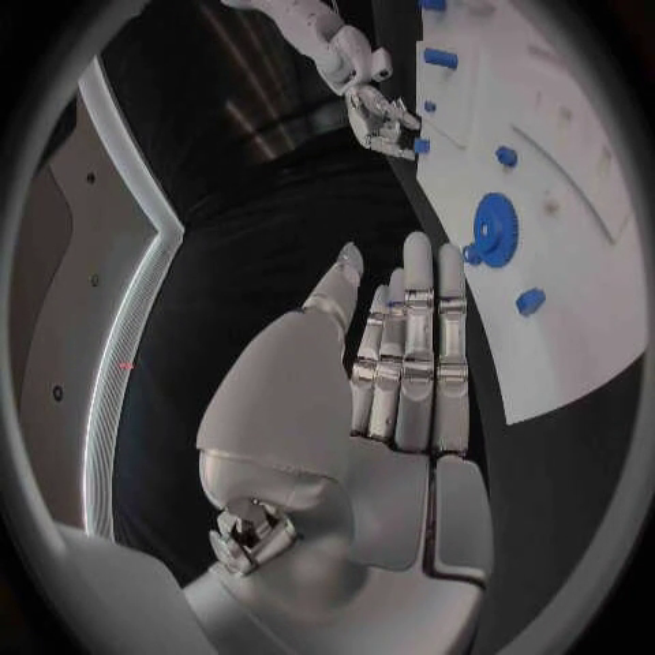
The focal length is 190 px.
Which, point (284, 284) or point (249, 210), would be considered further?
point (249, 210)

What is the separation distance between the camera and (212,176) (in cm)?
106.9

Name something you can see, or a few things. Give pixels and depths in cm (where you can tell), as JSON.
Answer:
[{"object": "gear", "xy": [491, 223]}, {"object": "dark tabletop", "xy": [246, 261], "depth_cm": 95.8}]

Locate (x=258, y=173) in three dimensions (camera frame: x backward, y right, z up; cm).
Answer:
(-116.4, -54.1, 93.1)

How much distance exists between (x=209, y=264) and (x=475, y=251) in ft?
4.213

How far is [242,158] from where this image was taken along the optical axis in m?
1.039

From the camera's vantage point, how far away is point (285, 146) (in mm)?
1043

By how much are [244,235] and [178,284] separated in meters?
0.533

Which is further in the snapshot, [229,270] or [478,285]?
[229,270]

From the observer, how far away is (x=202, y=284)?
0.937 m

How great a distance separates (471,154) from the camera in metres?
0.123

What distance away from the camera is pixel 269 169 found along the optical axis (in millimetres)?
1158

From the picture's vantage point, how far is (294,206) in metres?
1.114

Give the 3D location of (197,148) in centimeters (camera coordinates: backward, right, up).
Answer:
(-84.9, -91.7, 99.4)

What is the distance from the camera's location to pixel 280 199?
1.190 meters

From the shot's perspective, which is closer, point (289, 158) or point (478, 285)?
point (478, 285)

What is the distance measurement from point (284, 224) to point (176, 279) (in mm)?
820

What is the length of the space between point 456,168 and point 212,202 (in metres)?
1.699
